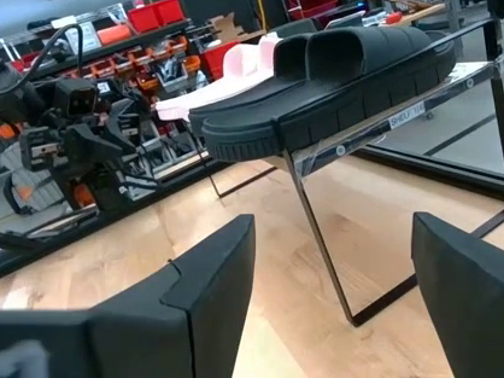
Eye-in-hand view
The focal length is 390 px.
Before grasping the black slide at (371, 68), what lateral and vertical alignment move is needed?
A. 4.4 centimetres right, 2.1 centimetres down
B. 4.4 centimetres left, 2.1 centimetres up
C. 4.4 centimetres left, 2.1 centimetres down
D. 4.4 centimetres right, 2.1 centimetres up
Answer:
D
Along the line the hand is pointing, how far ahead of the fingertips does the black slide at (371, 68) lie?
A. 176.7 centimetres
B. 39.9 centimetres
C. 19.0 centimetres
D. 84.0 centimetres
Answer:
C
